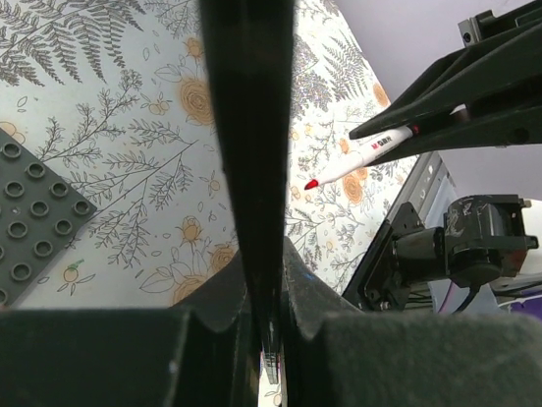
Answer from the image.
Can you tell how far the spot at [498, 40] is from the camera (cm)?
19.1cm

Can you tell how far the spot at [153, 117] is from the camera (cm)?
29.9cm

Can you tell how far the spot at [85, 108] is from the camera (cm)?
26.2cm

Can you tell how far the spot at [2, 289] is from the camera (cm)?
19.3cm

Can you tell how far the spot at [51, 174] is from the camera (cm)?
22.6cm

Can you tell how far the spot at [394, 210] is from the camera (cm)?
52.7cm

